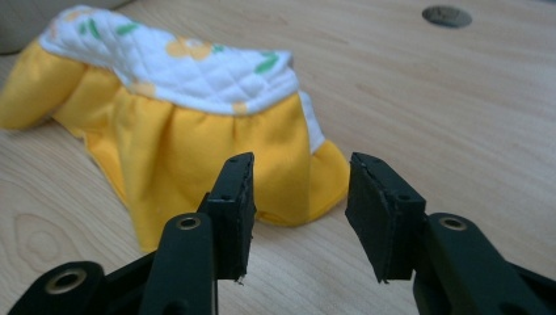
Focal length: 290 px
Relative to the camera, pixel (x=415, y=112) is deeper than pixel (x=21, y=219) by 1.7in.
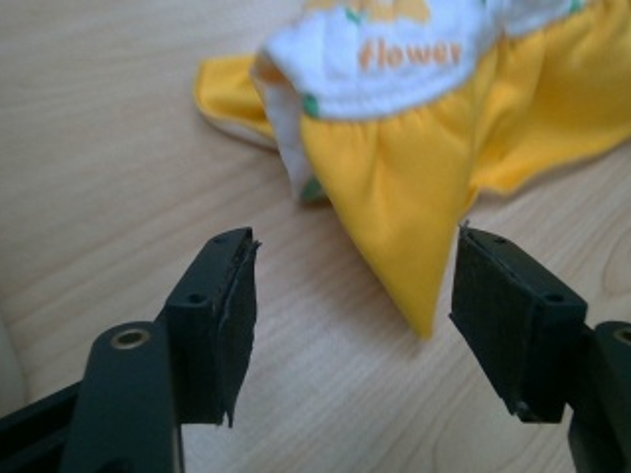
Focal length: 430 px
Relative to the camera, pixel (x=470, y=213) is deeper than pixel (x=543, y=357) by 4.3in.
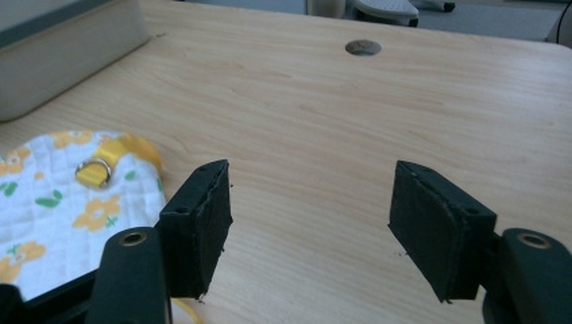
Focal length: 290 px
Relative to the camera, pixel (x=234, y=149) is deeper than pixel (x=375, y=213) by 2.4in.
